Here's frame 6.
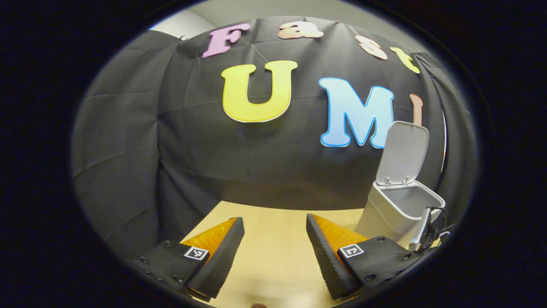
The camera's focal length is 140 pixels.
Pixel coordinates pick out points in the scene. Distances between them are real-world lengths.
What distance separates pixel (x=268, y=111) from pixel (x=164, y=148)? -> Approx. 67.9 centimetres
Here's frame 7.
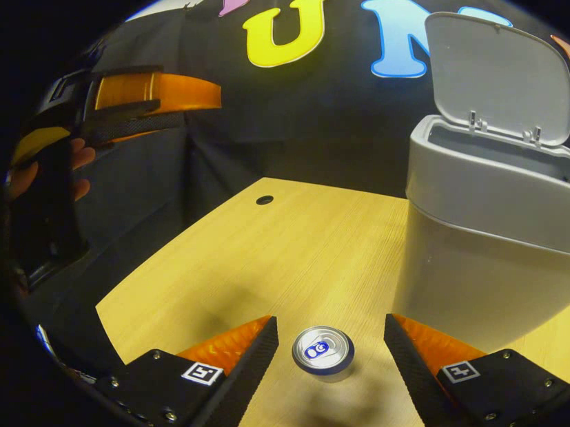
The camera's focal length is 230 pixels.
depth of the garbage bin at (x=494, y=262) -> Approx. 11.0 centimetres
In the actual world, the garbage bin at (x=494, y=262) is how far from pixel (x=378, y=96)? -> Approx. 47.8 centimetres
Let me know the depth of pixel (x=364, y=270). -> Approx. 39.1 centimetres
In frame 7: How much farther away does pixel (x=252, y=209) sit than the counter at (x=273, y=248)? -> Approx. 19.5 centimetres
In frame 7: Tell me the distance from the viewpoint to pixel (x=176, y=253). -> Approx. 58.8 centimetres
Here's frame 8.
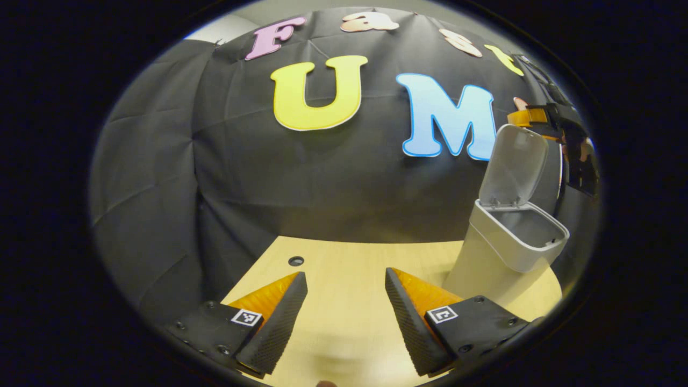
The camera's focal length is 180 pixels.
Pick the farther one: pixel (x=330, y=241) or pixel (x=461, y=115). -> Pixel (x=330, y=241)
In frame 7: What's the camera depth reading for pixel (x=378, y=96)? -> Approx. 42.9 centimetres
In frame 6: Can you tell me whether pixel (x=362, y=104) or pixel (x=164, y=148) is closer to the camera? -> Pixel (x=362, y=104)
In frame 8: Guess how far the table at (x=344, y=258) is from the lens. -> Approx. 56.6 centimetres
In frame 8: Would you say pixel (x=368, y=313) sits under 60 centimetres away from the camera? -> Yes
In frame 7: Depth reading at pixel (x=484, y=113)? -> Approx. 17.0 centimetres
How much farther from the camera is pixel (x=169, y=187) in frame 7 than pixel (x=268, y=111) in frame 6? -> 48.2 centimetres
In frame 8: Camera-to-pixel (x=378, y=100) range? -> Approx. 45.4 centimetres
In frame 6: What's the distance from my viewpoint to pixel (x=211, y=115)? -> Approx. 56.2 centimetres
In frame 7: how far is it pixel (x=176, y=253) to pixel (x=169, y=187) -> Approx. 55.6 centimetres
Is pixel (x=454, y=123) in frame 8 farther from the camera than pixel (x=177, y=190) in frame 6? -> No
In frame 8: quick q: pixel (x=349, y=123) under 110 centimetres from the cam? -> Yes
